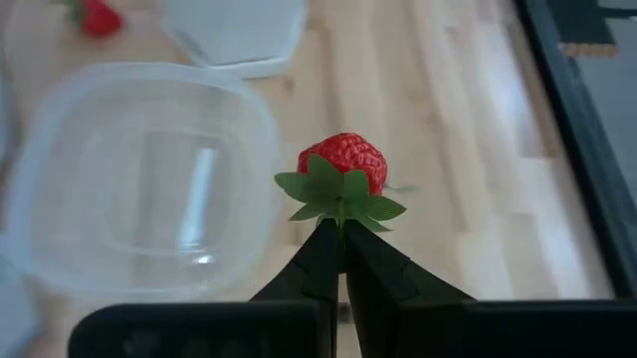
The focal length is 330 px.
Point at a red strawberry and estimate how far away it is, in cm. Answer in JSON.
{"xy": [345, 149], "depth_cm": 12.1}
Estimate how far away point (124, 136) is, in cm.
27.4
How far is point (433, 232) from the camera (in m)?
0.29
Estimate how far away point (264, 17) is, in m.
0.26
